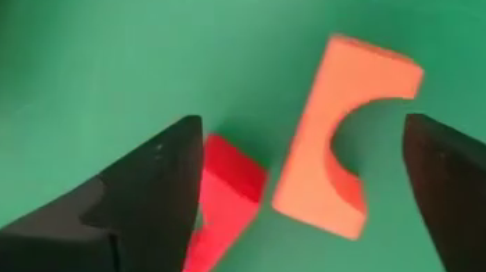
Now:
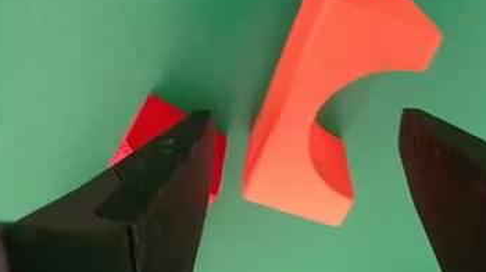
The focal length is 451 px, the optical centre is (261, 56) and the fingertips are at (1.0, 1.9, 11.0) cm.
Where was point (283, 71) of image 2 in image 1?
[306, 109]
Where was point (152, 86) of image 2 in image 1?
[213, 127]
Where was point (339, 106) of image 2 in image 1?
[356, 146]
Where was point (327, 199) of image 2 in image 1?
[341, 212]
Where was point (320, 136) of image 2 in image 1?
[334, 160]
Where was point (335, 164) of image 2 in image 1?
[348, 183]
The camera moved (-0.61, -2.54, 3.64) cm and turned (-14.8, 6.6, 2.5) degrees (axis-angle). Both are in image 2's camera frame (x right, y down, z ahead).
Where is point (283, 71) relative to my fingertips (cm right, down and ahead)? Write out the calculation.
Match in image 1: (306, 109)
Lens distortion: small
Without the rotation = (306, 109) rotated by (14.8, -6.6, -2.5) degrees = (253, -9)
Shift in y = -9 - 71 = -80 px
Pixels from centre = -9 - 56 = -65 px
Depth = (focal length * move down - pixels from centre * move ahead) / shift = (451 * (-2.54) - (-65) * 3.64) / (-80) = (-1145.54 - (-236.6)) / (-80) = -908.94 / (-80) = 11.4 cm
Right of the camera = (x - centre x) * depth / focal length = (283 - 261) * 11.4 / 451 = 0.6 cm
Down from the camera = (y - centre y) * depth / focal length = (71 - 56) * 11.4 / 451 = 0.4 cm
From the fingertips = (right, down, depth) - fingertips = (0.6, 0.4, 11.4) - (1.0, 1.9, 11.0) = (-0.4, -1.5, 0.4) cm
Between the fingers? maybe
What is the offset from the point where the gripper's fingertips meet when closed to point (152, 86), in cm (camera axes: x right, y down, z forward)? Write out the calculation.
Match in image 1: (213, 127)
Lens distortion: small
Without the rotation = (213, 127) rotated by (14.8, -6.6, -2.5) degrees = (161, 13)
Shift in y = 13 - 86 = -73 px
Pixels from centre = 13 - 56 = -43 px
Depth = (focal length * move down - pixels from centre * move ahead) / shift = (451 * (-2.54) - (-43) * 3.64) / (-73) = (-1145.54 - (-156.52)) / (-73) = -989.02 / (-73) = 13.5 cm
Right of the camera = (x - centre x) * depth / focal length = (152 - 261) * 13.5 / 451 = -3.3 cm
Down from the camera = (y - centre y) * depth / focal length = (86 - 56) * 13.5 / 451 = 0.9 cm
From the fingertips = (right, down, depth) - fingertips = (-3.3, 0.9, 13.5) - (1.0, 1.9, 11.0) = (-4.3, -1.0, 2.5) cm
Between the fingers? no
